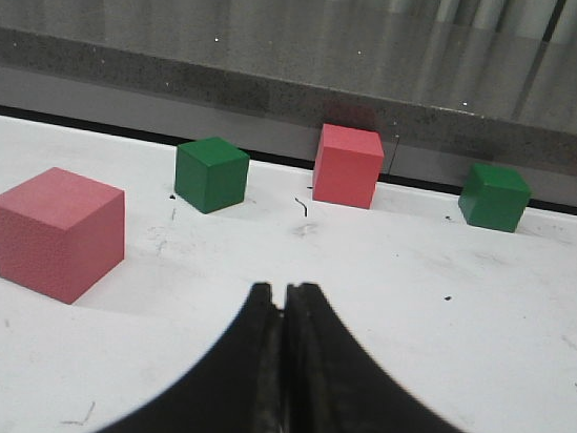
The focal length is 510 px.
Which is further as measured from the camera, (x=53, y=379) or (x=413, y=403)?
(x=53, y=379)

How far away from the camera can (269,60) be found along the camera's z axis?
0.587m

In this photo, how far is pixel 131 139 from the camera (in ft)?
1.854

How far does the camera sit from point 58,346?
1.023ft

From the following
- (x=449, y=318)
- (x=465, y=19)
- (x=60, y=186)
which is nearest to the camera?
(x=60, y=186)

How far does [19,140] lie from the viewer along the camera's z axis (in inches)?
20.51

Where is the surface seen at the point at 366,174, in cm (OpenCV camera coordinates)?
(7.6, -4.1, 50.1)

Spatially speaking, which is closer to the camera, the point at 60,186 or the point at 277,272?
the point at 60,186

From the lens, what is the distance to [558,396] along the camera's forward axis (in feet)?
1.134

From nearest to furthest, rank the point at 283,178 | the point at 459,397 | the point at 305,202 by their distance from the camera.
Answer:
the point at 459,397, the point at 305,202, the point at 283,178

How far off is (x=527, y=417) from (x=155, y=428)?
0.326 m

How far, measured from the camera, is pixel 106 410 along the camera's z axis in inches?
11.07

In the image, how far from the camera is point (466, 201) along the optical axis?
0.543 meters

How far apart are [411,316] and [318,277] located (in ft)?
0.250

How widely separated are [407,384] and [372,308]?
2.78 inches

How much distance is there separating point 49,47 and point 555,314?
0.535 m

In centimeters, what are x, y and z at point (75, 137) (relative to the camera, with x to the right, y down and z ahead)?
(-22.6, -8.4, 54.7)

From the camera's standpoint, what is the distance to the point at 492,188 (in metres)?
0.506

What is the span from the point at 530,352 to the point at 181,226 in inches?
11.34

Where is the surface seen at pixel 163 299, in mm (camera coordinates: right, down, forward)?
(-87, 57, 361)

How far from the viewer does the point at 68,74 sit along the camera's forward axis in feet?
1.781

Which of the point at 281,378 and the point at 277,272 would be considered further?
the point at 277,272

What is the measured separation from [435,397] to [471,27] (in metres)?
0.940
